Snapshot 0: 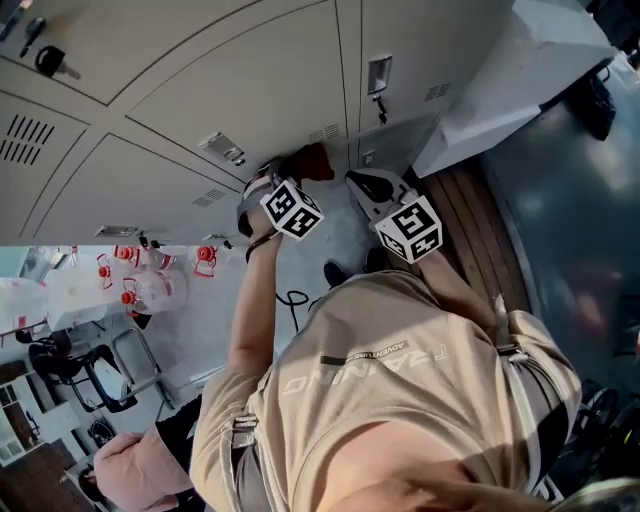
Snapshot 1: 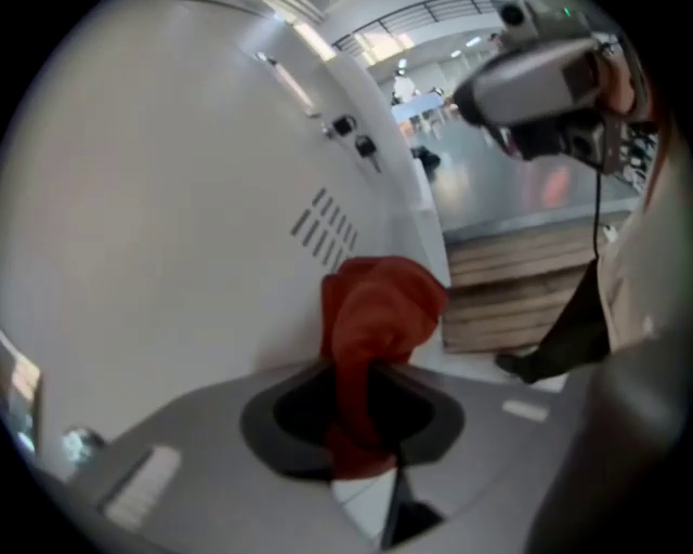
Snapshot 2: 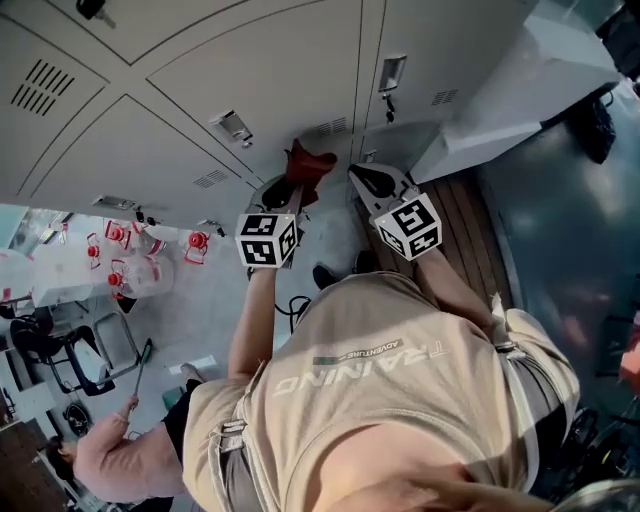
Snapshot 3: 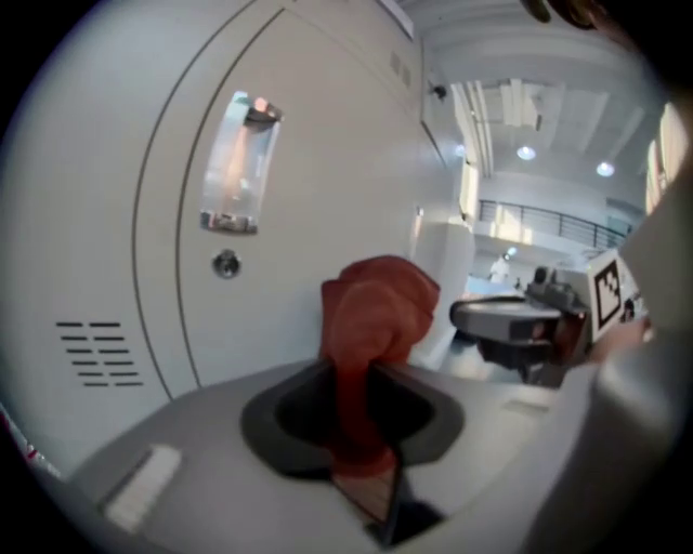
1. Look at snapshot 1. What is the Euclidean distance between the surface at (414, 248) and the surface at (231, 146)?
The distance of the surface at (414, 248) from the surface at (231, 146) is about 43.4 cm.
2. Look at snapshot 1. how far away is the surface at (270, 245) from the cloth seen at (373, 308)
The actual distance between the cloth seen at (373, 308) and the surface at (270, 245) is close to 7.1 cm.
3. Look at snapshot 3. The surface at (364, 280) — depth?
The scene depth at the surface at (364, 280) is 11.2 cm.
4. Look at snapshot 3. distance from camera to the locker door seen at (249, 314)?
The range from the camera to the locker door seen at (249, 314) is 12.3 cm.
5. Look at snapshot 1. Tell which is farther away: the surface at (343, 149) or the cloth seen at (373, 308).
Out of the surface at (343, 149) and the cloth seen at (373, 308), the one further from the camera is the surface at (343, 149).
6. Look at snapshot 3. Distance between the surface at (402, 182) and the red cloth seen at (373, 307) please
The distance from the surface at (402, 182) to the red cloth seen at (373, 307) is 22.3 cm.
